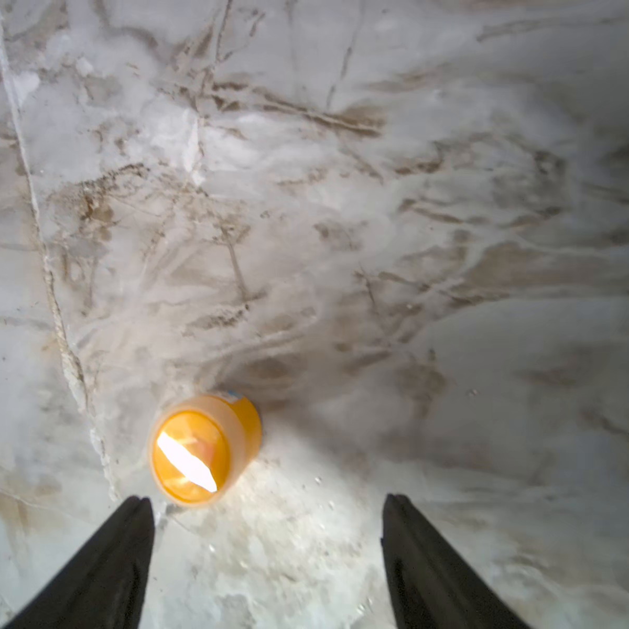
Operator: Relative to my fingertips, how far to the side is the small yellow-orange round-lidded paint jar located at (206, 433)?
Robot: Left: 0.8 in.
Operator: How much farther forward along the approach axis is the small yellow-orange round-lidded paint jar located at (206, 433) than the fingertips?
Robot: Approx. 1.0 in.
